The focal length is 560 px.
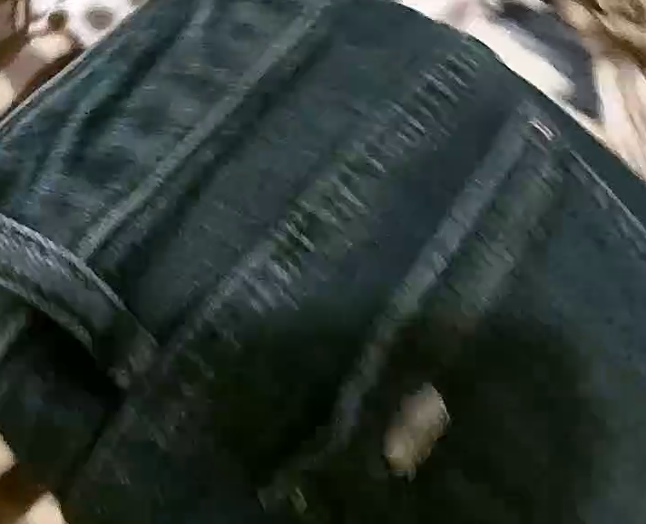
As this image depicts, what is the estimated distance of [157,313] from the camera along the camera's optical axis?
11.5 cm

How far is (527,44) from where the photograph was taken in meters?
0.20

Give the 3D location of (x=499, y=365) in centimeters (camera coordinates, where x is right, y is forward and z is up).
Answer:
(4.2, 12.4, -2.3)

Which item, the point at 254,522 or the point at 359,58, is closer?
the point at 254,522

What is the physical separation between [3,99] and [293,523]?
14.9 cm

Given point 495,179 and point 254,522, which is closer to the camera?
point 254,522

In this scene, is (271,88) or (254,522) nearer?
(254,522)

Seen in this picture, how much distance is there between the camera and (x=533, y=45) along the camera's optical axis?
200mm

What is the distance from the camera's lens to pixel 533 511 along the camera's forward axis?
11.3 centimetres

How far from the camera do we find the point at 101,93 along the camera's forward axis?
138mm

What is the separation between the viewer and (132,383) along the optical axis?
110 millimetres

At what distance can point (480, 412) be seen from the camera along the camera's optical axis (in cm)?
12.0

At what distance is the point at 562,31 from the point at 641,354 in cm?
14.5

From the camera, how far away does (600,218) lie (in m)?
0.14

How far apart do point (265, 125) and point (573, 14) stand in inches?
6.64

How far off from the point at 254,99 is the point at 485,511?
0.12 metres

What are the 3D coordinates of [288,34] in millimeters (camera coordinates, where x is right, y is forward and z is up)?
(-8, 150, 66)

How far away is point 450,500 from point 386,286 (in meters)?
0.05

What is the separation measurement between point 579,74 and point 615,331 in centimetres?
11.7

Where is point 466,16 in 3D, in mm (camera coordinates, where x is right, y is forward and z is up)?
(59, 203, 102)

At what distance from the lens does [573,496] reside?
0.12 meters
